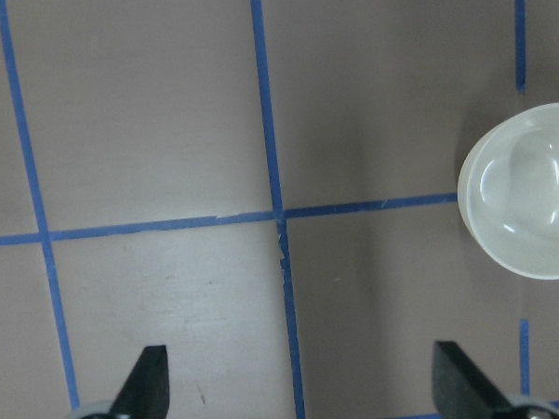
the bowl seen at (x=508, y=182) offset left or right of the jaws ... Right: 9 inches.
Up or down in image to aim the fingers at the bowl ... Up.
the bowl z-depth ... 17 inches.
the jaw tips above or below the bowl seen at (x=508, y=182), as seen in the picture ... Below.
